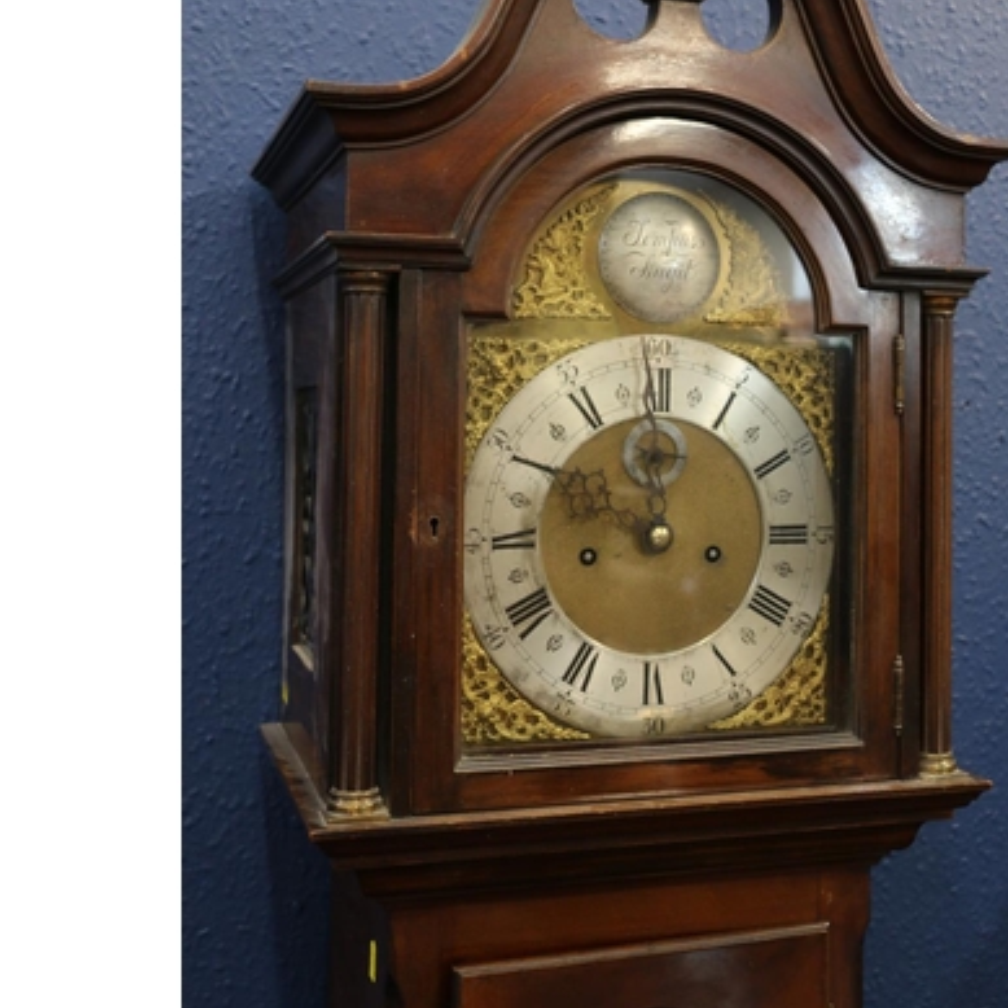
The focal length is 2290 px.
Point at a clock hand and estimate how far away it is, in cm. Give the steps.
Position in the image: (584, 493)
Edges: (514, 457), (638, 524)
Size in the image = sqrt((638 - 514)^2 + (524 - 457)^2) = 141 px
True size: about 10.6 cm
Distance = focal length * true size / size in the image = 2290 * 10.6 / 141 = 172.2 cm
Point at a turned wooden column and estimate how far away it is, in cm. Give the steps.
Position in the image: (356, 542)
Edges: (351, 812), (361, 273)
Size in the image = sqrt((361 - 351)^2 + (812 - 273)^2) = 539 px
True size: about 38.7 cm
Distance = focal length * true size / size in the image = 2290 * 38.7 / 539 = 164.4 cm
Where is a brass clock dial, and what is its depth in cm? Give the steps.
Position in the image: (646, 537)
Edges: (605, 734), (687, 340)
Size in the image = sqrt((687 - 605)^2 + (734 - 340)^2) = 402 px
True size: about 30.3 cm
Distance = focal length * true size / size in the image = 2290 * 30.3 / 402 = 172.6 cm
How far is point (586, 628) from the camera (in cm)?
171.4
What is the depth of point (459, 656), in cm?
166.9
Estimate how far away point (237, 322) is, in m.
1.952
